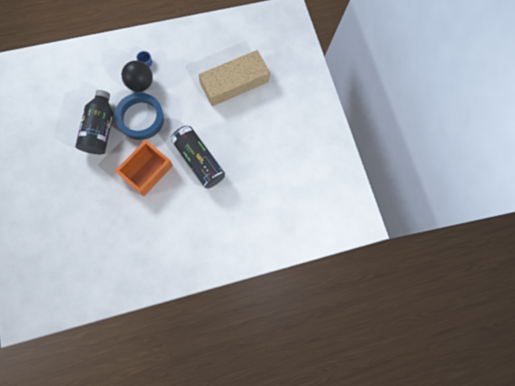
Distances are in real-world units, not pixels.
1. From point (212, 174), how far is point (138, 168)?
168 mm
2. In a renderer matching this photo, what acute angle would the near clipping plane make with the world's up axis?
77°
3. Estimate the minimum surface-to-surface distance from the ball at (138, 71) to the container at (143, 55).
9 mm
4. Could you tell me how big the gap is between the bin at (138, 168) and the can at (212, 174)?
25 mm
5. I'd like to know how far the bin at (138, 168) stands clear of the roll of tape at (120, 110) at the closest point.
17 mm
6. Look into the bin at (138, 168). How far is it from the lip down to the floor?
35 mm
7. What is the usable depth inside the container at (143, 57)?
18 mm
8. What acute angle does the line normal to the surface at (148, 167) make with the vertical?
0°
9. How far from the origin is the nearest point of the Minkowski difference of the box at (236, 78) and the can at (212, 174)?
74 mm
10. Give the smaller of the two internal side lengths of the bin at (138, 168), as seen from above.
57 mm
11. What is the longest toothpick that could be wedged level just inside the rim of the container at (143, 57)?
28 mm
